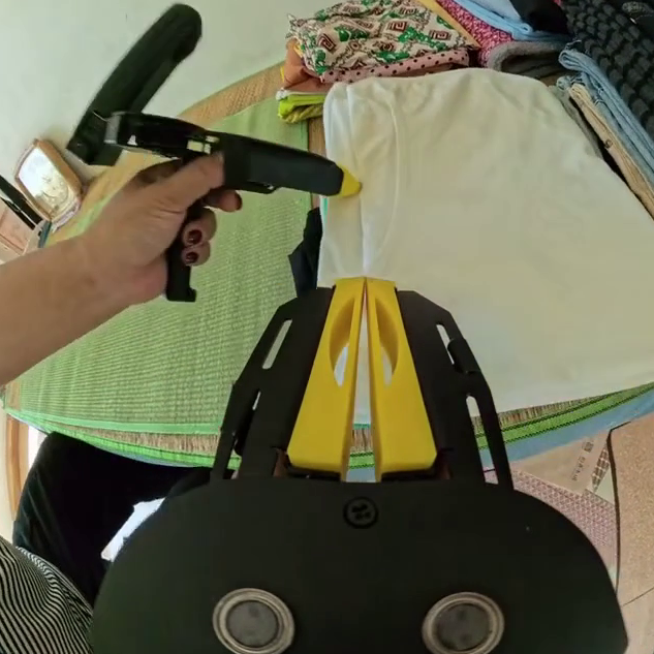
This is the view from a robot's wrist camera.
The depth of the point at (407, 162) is 9in.
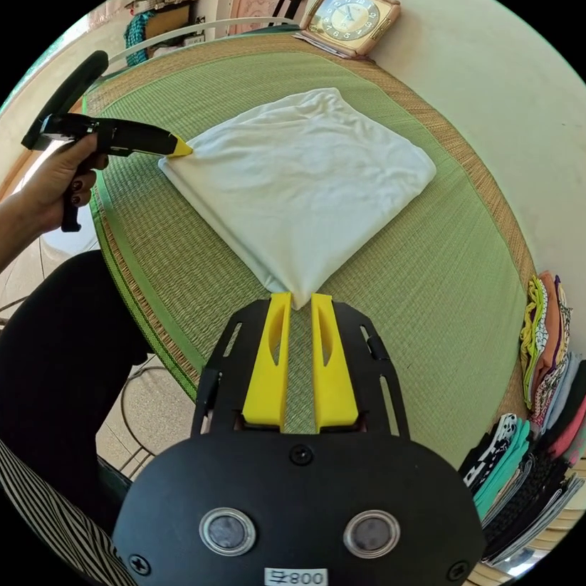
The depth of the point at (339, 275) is 9in.
